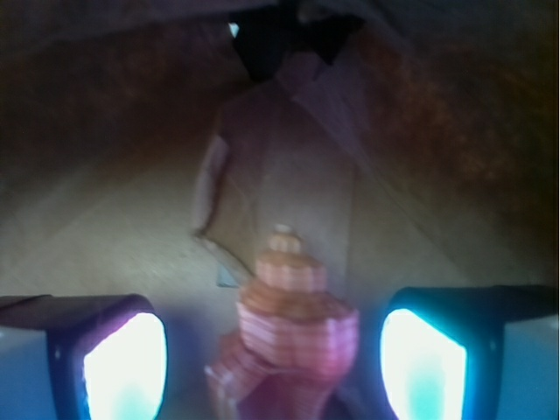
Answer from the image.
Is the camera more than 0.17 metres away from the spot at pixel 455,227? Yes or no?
no
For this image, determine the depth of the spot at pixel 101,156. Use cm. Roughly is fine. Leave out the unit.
9
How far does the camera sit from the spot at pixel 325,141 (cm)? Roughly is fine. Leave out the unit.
9
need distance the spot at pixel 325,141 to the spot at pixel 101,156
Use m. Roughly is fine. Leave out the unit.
0.07
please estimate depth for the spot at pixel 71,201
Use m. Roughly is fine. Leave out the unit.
0.09
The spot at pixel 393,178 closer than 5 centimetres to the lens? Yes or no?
no
